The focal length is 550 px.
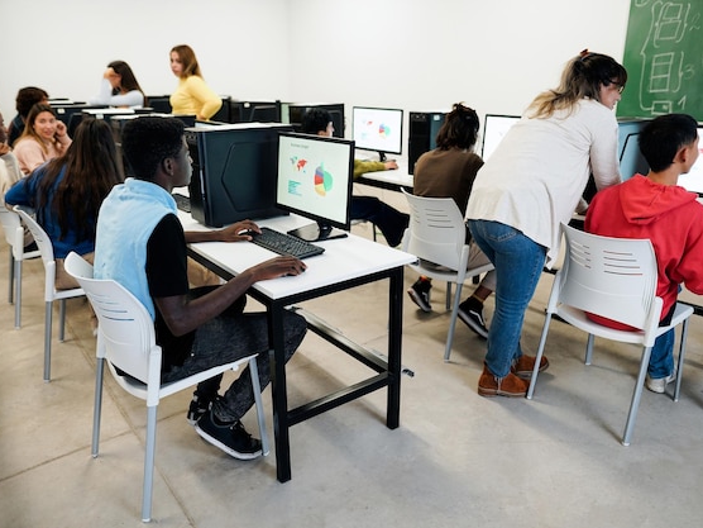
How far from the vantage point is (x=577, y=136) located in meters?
1.98

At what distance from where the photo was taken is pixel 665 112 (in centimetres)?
425

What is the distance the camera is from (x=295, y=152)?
7.08 feet

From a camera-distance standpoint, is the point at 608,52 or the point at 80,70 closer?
the point at 608,52

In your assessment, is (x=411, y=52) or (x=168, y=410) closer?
(x=168, y=410)

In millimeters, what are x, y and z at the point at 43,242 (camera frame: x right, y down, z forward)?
(-1289, -90, 2324)

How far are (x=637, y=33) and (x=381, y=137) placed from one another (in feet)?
7.03

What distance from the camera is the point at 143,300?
153 centimetres

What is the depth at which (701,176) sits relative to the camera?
2.46 m

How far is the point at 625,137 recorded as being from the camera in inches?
98.7

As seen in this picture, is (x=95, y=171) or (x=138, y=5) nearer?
(x=95, y=171)

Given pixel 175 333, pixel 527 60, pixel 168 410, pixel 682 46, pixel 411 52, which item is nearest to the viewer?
pixel 175 333

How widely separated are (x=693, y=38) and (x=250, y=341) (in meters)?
4.04

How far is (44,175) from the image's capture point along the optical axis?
2.47m

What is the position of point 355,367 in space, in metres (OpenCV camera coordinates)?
(0.02, 0.48, 2.53)

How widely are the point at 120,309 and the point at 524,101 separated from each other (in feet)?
15.3

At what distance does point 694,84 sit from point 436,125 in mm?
2064

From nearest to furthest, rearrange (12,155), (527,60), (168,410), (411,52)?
(168,410) < (12,155) < (527,60) < (411,52)

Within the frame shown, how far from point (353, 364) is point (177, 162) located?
132 cm

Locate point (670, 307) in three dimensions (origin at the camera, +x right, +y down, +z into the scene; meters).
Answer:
(1.14, 0.15, 1.96)

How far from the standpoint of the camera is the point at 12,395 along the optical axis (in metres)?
2.34

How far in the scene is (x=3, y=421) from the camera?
217 centimetres

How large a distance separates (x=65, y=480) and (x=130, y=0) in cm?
640
